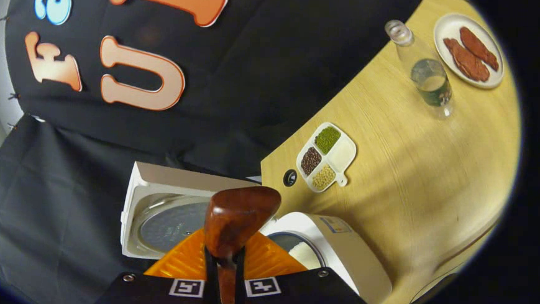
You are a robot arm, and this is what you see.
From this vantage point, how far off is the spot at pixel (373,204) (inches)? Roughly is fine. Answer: 14 in from the camera.
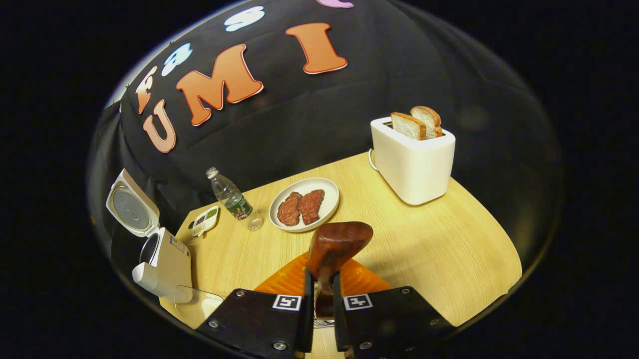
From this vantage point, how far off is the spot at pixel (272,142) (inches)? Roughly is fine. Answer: 24 in from the camera.
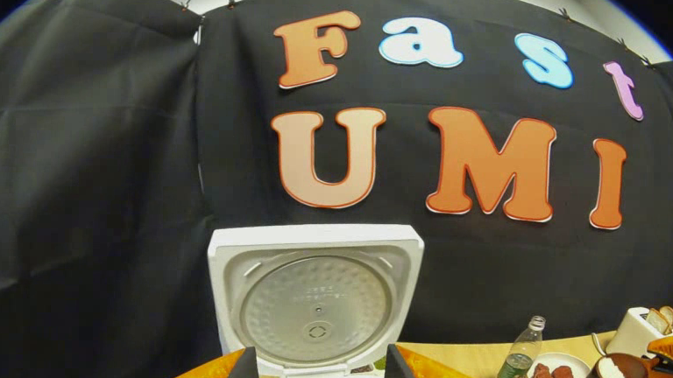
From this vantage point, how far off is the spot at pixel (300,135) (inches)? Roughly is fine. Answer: 31 in from the camera.
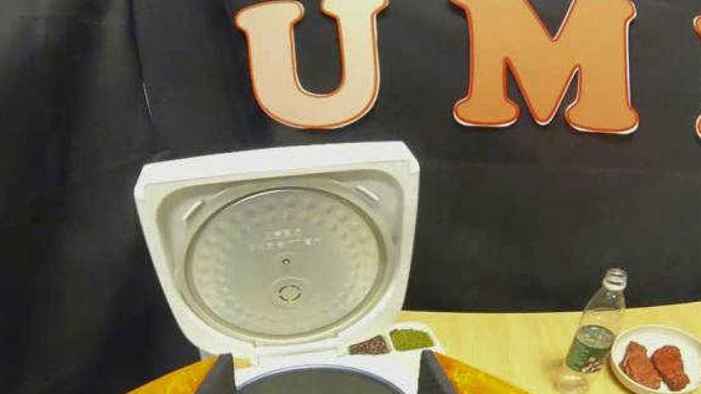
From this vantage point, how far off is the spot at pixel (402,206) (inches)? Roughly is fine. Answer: 13 in from the camera.
